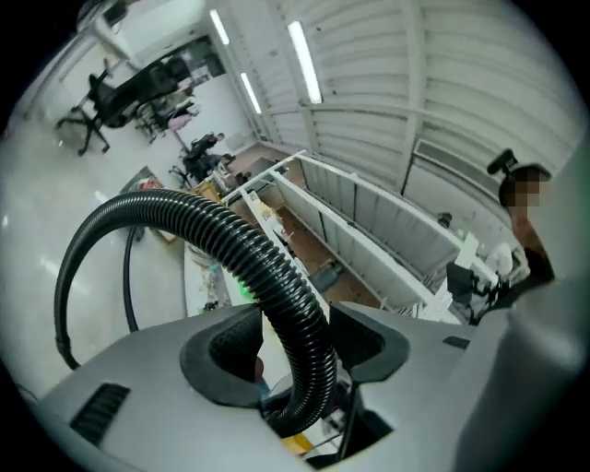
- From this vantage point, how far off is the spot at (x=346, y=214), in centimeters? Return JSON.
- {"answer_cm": 172}
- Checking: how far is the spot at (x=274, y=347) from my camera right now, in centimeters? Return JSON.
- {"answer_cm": 79}
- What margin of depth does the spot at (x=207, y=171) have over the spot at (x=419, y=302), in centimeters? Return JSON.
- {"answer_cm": 193}
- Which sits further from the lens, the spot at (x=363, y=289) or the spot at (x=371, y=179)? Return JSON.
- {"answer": "spot at (x=371, y=179)"}
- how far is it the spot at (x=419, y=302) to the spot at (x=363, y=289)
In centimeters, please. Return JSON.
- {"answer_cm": 69}
